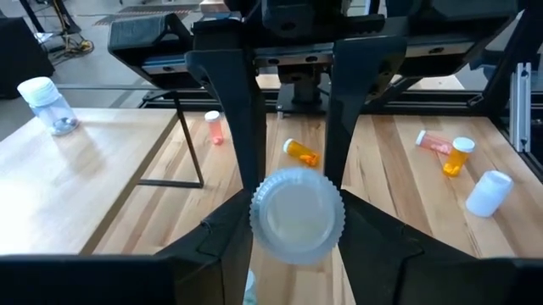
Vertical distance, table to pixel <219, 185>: 0.0 centimetres.
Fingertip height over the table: 24.7 centimetres.
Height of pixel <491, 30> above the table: 29.0 centimetres.
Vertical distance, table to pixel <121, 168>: 14.8 centimetres.
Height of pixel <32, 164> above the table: 14.9 centimetres.
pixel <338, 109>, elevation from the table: 26.1 centimetres.
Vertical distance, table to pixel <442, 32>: 28.8 centimetres.
